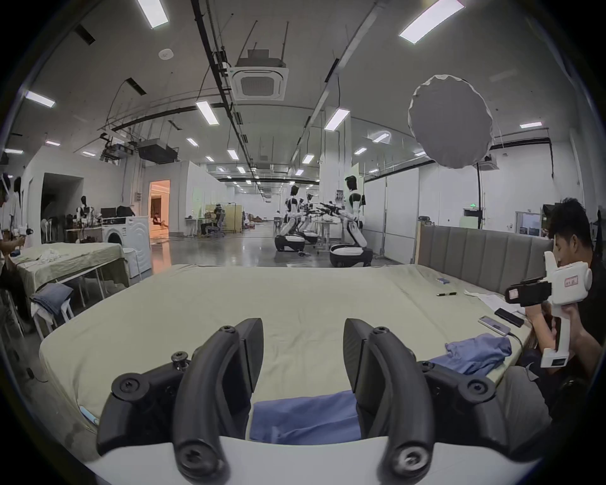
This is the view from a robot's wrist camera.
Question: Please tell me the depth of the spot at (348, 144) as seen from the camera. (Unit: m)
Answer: 6.124

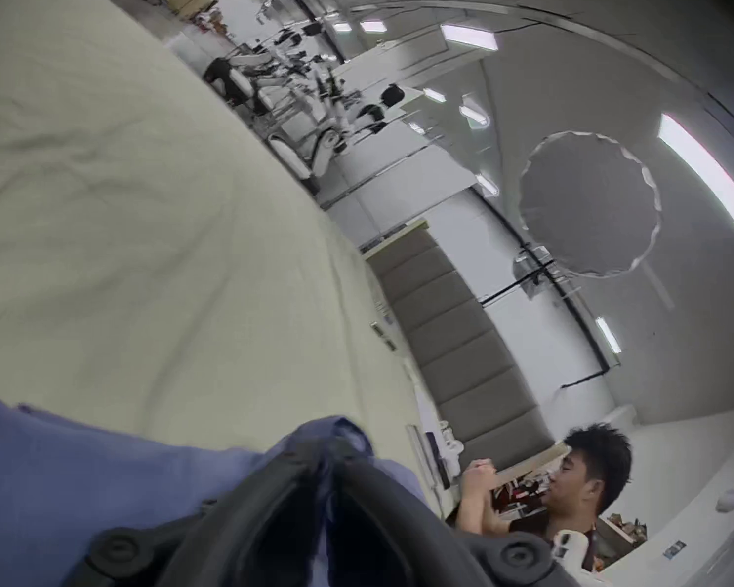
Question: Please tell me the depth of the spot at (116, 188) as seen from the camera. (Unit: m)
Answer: 0.159

